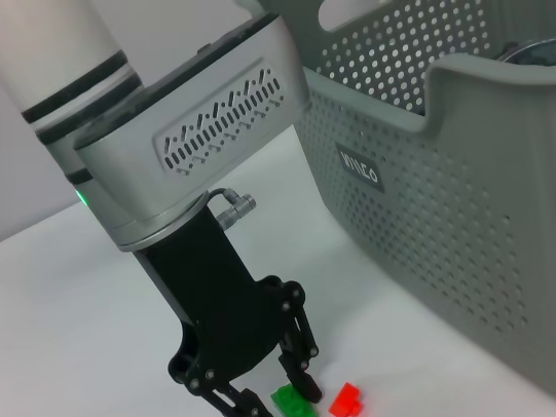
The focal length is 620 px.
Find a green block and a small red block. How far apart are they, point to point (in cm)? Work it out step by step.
Green block: pixel (294, 408), depth ≈ 37.8 cm
Small red block: pixel (346, 406), depth ≈ 36.2 cm
Offset in the image plane ≈ 2.9 cm
Depth offset = 37.8 - 36.2 = 1.6 cm
Distance = sqrt(offset in the image plane^2 + depth offset^2) = sqrt(2.9^2 + 1.6^2) = 3.3 cm
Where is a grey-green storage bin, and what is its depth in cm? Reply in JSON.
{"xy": [445, 194], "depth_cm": 30.2}
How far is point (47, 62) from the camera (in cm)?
26.7
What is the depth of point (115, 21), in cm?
69.7
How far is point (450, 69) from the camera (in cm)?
23.2
